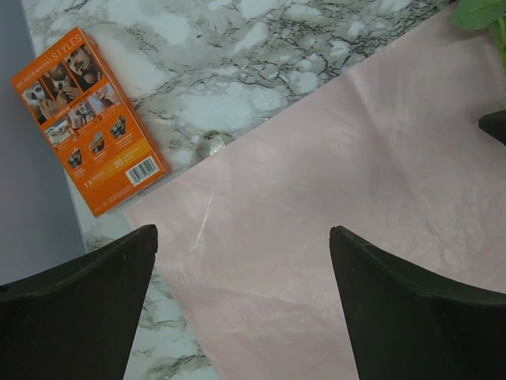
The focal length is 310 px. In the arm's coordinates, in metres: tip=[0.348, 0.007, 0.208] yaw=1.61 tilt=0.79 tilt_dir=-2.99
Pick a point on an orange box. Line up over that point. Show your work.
Orange box: pixel (69, 89)
Going straight down, the gripper lands at: (269, 196)
Offset right in the picture ≈ -0.209 m
Offset up in the picture ≈ 0.115 m
Picture right, in the arm's axes = (cos(yaw), sin(yaw)) = (cos(1.61), sin(1.61)) = (-0.039, 0.999)
Picture up, in the arm's axes = (-sin(yaw), cos(yaw)) = (-0.999, -0.039)
Move = offset right * picture right + offset up * picture up = -0.209 * (-0.039, 0.999) + 0.115 * (-0.999, -0.039) = (-0.107, -0.213) m
Goal = tip + move = (0.348, 0.007) + (-0.107, -0.213) = (0.241, -0.206) m
Distance to move = sqrt((-0.107)^2 + (-0.213)^2) = 0.238 m
Lined up already (within 0.02 m)? 0.238 >= 0.02, so no
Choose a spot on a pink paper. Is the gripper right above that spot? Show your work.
Pink paper: pixel (383, 154)
Going straight down, the gripper lands at: (269, 196)
Offset right in the picture ≈ 0.118 m
Offset up in the picture ≈ 0.043 m
Picture right, in the arm's axes = (cos(yaw), sin(yaw)) = (cos(1.61), sin(1.61)) = (-0.039, 0.999)
Picture up, in the arm's axes = (-sin(yaw), cos(yaw)) = (-0.999, -0.039)
Move = offset right * picture right + offset up * picture up = 0.118 * (-0.039, 0.999) + 0.043 * (-0.999, -0.039) = (-0.048, 0.116) m
Goal = tip + move = (0.348, 0.007) + (-0.048, 0.116) = (0.300, 0.123) m
Distance to move = sqrt((-0.048)^2 + 0.116^2) = 0.126 m
Lined up (within 0.02 m)? 0.126 >= 0.02, so no
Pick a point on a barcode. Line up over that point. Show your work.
Barcode: pixel (141, 172)
Going straight down, the gripper lands at: (269, 196)
Offset right in the picture ≈ -0.134 m
Offset up in the picture ≈ 0.027 m
Picture right, in the arm's axes = (cos(yaw), sin(yaw)) = (cos(1.61), sin(1.61)) = (-0.039, 0.999)
Picture up, in the arm's axes = (-sin(yaw), cos(yaw)) = (-0.999, -0.039)
Move = offset right * picture right + offset up * picture up = -0.134 * (-0.039, 0.999) + 0.027 * (-0.999, -0.039) = (-0.022, -0.135) m
Goal = tip + move = (0.348, 0.007) + (-0.022, -0.135) = (0.326, -0.128) m
Distance to move = sqrt((-0.022)^2 + (-0.135)^2) = 0.137 m
Lined up already (within 0.02 m)? 0.137 >= 0.02, so no
